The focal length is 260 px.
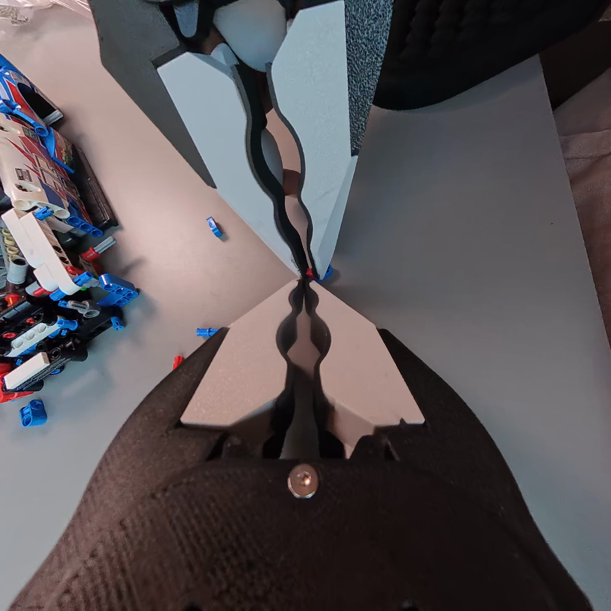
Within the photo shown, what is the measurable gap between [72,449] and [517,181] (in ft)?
1.012

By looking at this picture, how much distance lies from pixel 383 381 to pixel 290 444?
3.27 inches

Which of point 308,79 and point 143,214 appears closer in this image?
point 308,79

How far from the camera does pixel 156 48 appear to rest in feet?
0.271

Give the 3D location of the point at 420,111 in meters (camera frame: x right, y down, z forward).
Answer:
(0.080, -0.135, 0.178)

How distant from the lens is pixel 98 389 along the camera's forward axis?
0.160 m

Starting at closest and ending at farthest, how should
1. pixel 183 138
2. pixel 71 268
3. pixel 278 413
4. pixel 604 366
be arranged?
pixel 278 413 < pixel 183 138 < pixel 604 366 < pixel 71 268

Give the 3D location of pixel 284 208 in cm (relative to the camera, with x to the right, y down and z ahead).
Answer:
(-1.0, -4.7, 12.5)

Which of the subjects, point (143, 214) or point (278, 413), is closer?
point (278, 413)

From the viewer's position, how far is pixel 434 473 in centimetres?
5.5

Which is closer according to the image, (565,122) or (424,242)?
(424,242)

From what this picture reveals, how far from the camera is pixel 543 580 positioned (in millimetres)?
41

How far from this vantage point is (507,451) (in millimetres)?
118

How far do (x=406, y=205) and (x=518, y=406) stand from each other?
0.405 ft

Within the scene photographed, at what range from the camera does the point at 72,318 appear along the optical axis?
0.529 feet

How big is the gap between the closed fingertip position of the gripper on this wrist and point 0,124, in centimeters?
23.8

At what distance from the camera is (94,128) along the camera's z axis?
0.230 metres

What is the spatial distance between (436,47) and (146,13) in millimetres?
175

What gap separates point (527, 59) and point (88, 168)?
0.335 m

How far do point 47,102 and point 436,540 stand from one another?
1.254 feet

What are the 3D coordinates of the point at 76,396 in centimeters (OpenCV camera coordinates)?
(-14.4, 5.7, 16.1)

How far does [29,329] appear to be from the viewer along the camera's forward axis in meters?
0.156

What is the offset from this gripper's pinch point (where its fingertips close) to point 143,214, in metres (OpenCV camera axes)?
(-0.123, -0.055, 0.041)

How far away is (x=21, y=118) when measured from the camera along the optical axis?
7.52 inches

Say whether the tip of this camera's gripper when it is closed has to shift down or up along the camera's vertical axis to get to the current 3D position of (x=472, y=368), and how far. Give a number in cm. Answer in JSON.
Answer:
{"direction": "down", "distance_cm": 4.7}

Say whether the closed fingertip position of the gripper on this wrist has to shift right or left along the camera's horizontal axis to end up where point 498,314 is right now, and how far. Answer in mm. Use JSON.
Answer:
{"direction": "right", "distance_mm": 101}

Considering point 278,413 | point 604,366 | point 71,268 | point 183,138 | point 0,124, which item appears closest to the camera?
point 278,413
